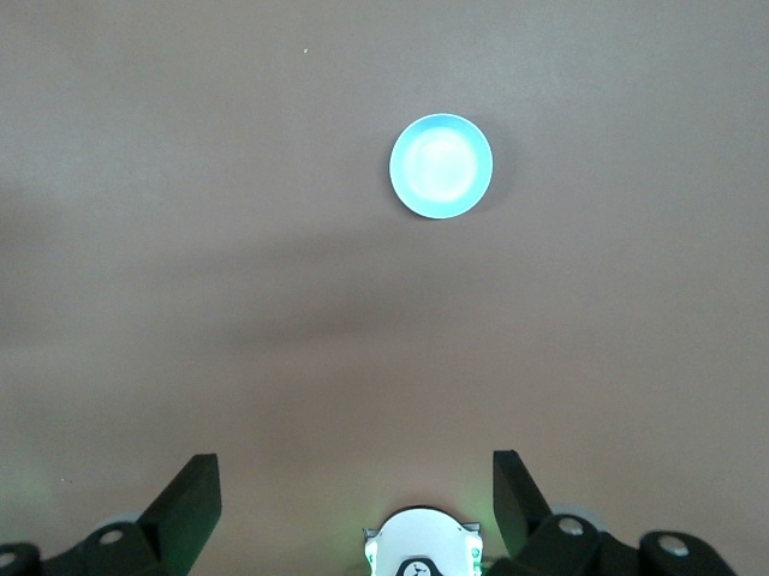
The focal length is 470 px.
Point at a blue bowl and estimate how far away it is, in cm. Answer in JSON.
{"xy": [441, 165], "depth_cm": 57.5}
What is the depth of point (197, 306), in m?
0.664
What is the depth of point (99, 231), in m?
0.644
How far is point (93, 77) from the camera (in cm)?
58.8
